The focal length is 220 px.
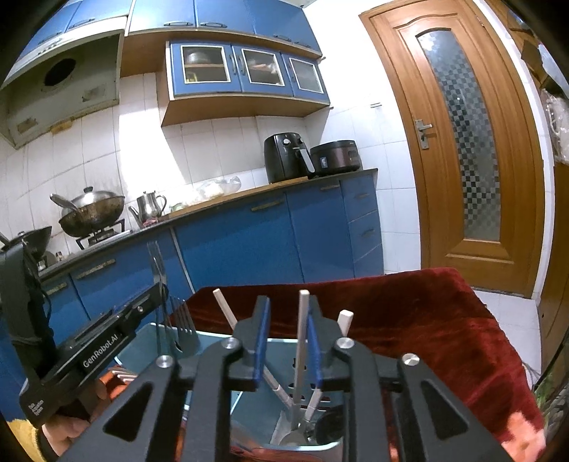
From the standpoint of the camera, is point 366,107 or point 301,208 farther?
point 366,107

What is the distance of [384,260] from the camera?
148.3 cm

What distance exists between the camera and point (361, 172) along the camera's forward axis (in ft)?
3.870

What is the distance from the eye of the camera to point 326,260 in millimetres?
1071

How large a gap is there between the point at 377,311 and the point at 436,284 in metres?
0.115

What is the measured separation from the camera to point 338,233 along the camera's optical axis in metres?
1.110

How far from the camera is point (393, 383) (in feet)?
0.201

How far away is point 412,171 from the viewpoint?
1.102 m

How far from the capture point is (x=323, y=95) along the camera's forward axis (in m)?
1.245

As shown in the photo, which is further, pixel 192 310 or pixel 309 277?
pixel 309 277

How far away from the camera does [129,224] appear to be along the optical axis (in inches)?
35.63

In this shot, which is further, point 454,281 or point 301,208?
point 301,208

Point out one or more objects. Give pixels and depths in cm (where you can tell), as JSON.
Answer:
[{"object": "dark red cloth", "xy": [408, 305], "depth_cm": 27.3}, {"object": "white-handled utensil", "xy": [302, 330]}, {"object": "wooden door", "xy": [469, 141]}]

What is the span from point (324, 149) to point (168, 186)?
92.7 centimetres

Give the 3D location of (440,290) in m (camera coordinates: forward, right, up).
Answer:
(0.268, 0.238, -0.068)

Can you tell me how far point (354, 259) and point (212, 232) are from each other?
843 mm

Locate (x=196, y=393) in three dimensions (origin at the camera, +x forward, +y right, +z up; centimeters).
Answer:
(5.1, -2.7, -4.5)

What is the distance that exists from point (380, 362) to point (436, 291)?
0.931 feet
